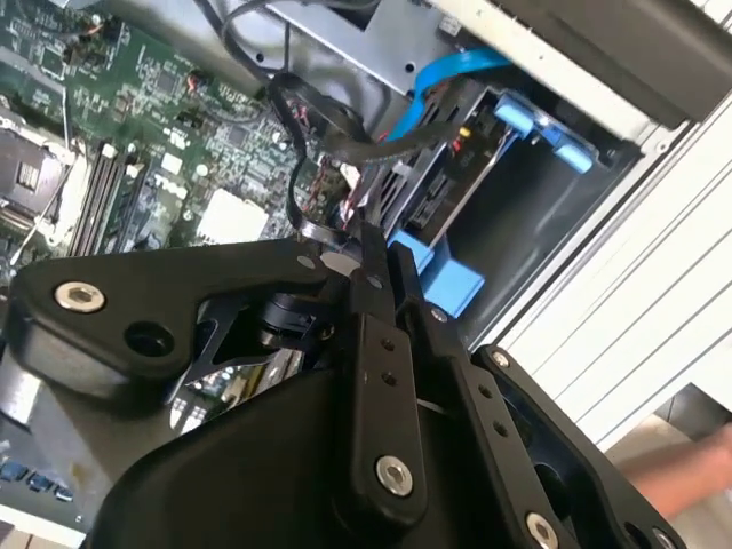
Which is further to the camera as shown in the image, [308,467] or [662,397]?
[662,397]

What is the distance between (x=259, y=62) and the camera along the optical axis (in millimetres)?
322

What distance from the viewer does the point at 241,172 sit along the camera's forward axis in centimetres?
34.5

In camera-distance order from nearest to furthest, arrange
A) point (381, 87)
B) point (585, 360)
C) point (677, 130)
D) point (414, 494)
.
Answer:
point (414, 494) → point (677, 130) → point (381, 87) → point (585, 360)

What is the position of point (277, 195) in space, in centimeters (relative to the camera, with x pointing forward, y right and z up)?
(35.0, -6.7, 6.0)

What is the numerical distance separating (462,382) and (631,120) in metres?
0.14

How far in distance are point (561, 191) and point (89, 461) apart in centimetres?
23.2

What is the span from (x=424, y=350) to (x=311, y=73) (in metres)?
0.27

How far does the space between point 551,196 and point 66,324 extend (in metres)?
0.23

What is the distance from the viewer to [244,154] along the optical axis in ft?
1.11

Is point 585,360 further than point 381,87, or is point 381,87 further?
point 585,360

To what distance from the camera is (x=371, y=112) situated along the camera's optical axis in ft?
1.08

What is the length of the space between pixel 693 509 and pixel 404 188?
681 millimetres

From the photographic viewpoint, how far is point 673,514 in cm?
60.1

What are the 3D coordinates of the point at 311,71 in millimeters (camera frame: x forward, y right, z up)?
(319, -37, 142)

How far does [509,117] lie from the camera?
0.598ft

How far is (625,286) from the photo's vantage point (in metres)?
0.39

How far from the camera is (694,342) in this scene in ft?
1.36

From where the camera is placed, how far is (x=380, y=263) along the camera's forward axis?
0.441 feet

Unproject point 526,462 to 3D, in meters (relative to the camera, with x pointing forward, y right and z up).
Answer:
(0.079, 0.028, -0.033)

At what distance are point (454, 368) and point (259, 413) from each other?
4.5 centimetres

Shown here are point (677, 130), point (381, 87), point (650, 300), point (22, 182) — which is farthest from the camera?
point (650, 300)

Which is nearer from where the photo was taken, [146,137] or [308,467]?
[308,467]
